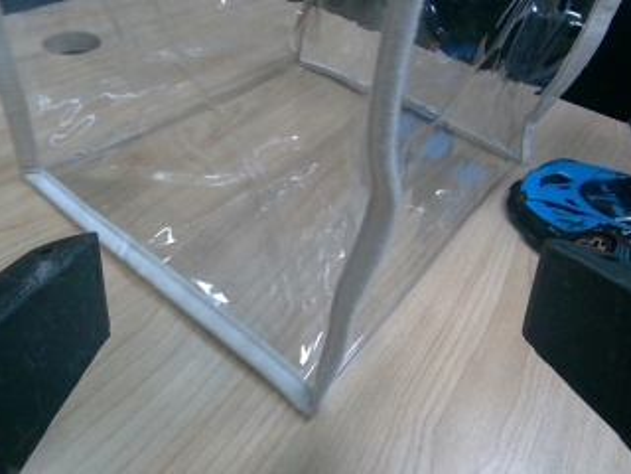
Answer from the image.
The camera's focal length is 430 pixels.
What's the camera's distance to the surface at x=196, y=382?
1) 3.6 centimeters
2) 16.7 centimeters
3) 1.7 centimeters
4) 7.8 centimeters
2
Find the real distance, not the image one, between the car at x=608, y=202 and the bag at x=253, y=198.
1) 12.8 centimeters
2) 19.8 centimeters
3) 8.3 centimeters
2
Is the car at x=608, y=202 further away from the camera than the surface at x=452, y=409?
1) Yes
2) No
1
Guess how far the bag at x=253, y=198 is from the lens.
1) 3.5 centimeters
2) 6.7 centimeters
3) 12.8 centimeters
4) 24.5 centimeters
4
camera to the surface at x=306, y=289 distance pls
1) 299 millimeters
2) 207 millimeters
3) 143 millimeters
2
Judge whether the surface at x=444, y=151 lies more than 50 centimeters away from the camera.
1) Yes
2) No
2
